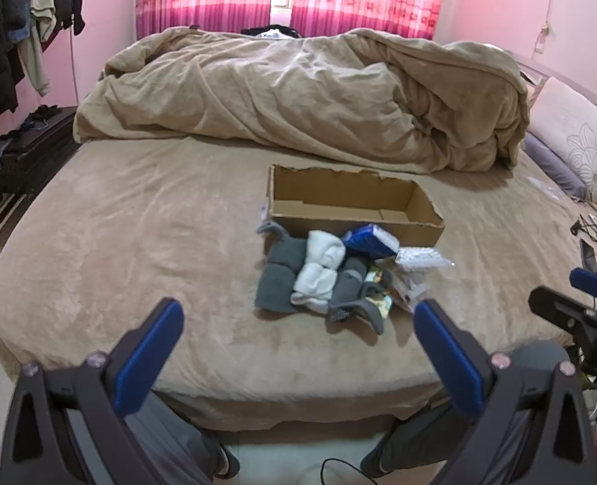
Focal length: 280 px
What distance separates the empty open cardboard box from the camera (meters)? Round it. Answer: 0.47 m
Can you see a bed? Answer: yes
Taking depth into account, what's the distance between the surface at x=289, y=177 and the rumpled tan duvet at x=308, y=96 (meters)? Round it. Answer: 0.23 m
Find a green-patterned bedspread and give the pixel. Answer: green-patterned bedspread not found
